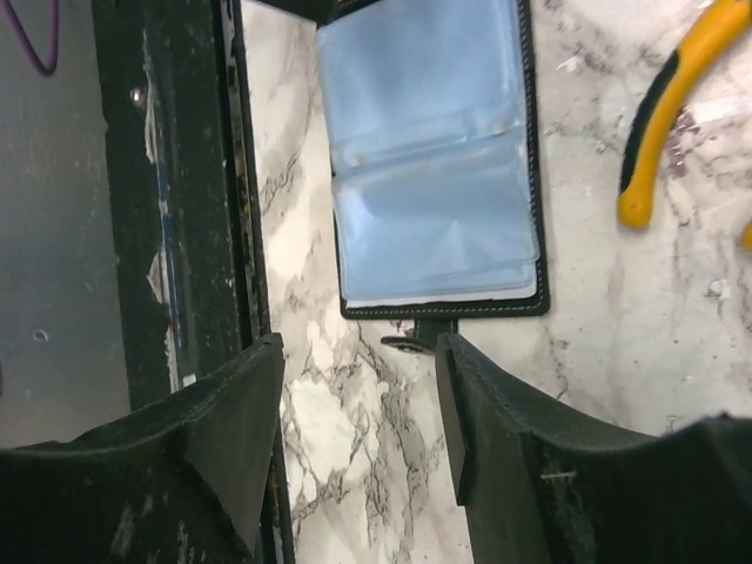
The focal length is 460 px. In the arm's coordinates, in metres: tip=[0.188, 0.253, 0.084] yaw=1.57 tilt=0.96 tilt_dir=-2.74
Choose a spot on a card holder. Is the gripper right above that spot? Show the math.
Card holder: pixel (429, 79)
Spot straight below the gripper: (443, 325)
Offset right in the image ≈ -0.004 m
Offset up in the image ≈ 0.111 m
Image right, in the arm's axes = (cos(yaw), sin(yaw)) = (cos(1.57), sin(1.57)) = (0.001, 1.000)
Image up, in the arm's axes = (-sin(yaw), cos(yaw)) = (-1.000, 0.001)
Move = offset right × image right + offset up × image up = -0.004 × (0.001, 1.000) + 0.111 × (-1.000, 0.001) = (-0.111, -0.004) m
Goal = tip + move = (0.188, 0.253) + (-0.111, -0.004) = (0.077, 0.249) m
Length of the move = √((-0.111)² + (-0.004)²) = 0.111 m
Lined up (within 0.02 m)? 0.111 ≥ 0.02, so no
